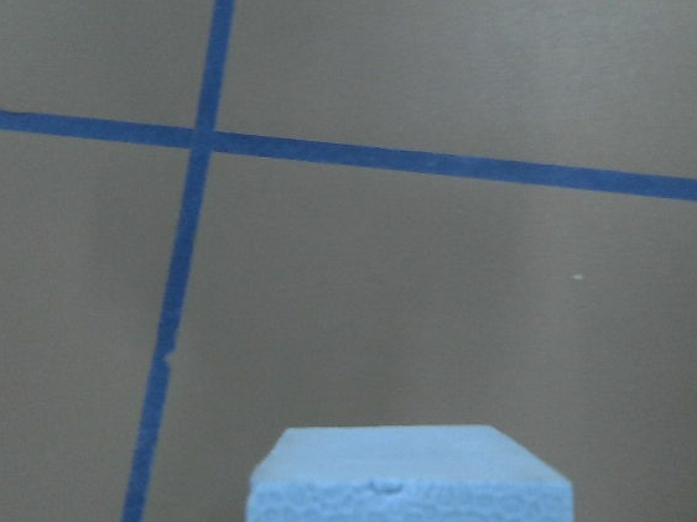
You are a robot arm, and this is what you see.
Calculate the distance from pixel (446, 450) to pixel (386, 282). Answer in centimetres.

around 13.8 centimeters

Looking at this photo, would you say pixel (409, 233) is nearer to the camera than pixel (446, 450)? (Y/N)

N

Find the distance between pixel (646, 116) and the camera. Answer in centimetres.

around 26.1 centimeters

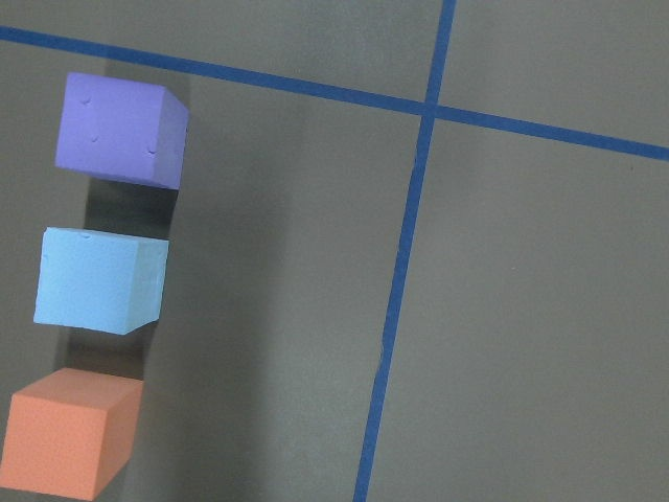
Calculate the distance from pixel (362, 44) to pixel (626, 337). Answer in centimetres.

around 31.1 centimeters

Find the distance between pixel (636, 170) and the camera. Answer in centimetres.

around 38.1 centimeters

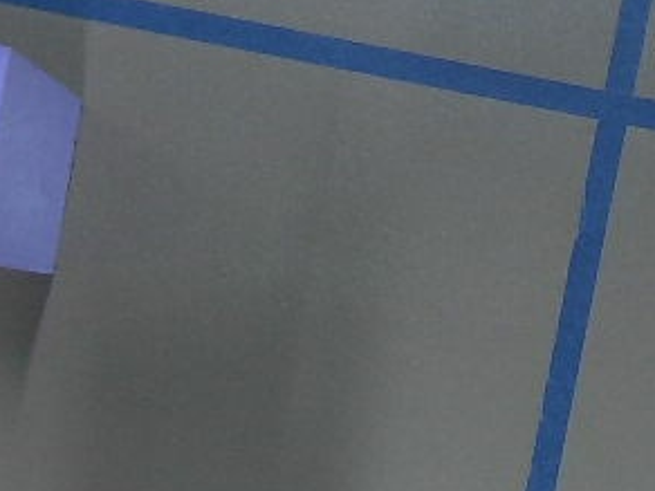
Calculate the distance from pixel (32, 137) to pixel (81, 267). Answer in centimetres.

around 5.1 centimeters

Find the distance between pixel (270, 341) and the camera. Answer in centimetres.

around 36.0 centimeters

